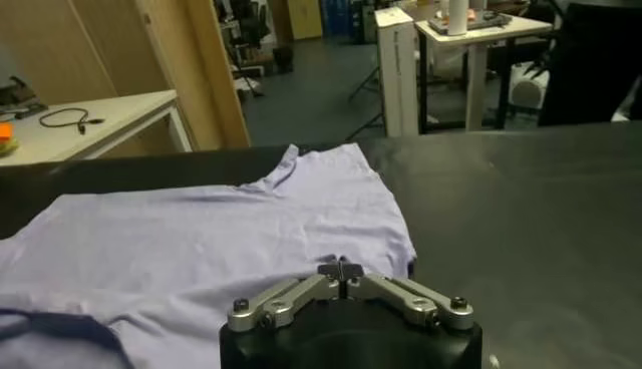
Pixel (391, 53) has a depth from the camera of 111.7 cm.
The range from the camera to pixel (489, 264) is 30.1 cm.
Depth-wise, of pixel (20, 117) and pixel (336, 80), the nearer is pixel (20, 117).
For pixel (131, 45) versus pixel (484, 156), the deeper object is pixel (131, 45).
